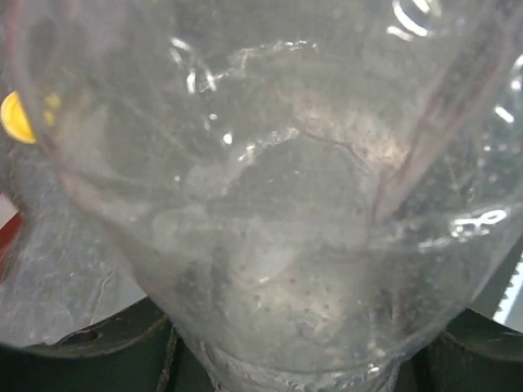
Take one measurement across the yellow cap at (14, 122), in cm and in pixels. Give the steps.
True span ≈ 2.5 cm
Edge pixels: (5, 98), (22, 142)
Apparent span = sqrt((22 - 5)^2 + (142 - 98)^2) = 47 px
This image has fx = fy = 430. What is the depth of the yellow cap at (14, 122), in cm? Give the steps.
Depth = focal length * true span / apparent span = 430 * 2.5 / 47 = 22.9 cm
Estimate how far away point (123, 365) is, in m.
0.06
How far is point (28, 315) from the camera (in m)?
0.26
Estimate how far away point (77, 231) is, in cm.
26.0
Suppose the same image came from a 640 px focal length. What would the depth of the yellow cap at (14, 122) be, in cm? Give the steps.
Depth = focal length * true span / apparent span = 640 * 2.5 / 47 = 34.0 cm
